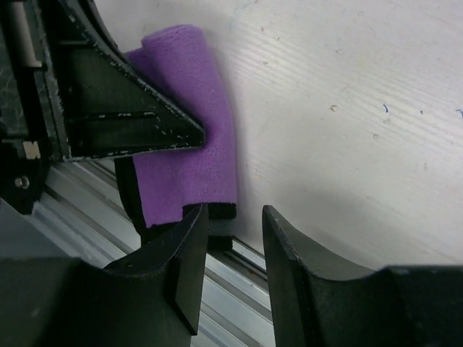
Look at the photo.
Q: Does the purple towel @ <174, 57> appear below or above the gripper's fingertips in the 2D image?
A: above
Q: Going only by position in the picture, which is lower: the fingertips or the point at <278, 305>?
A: the point at <278, 305>
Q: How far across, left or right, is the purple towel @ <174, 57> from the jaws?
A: left by 0.038 metres
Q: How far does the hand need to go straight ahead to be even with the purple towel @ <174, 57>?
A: 0.089 metres
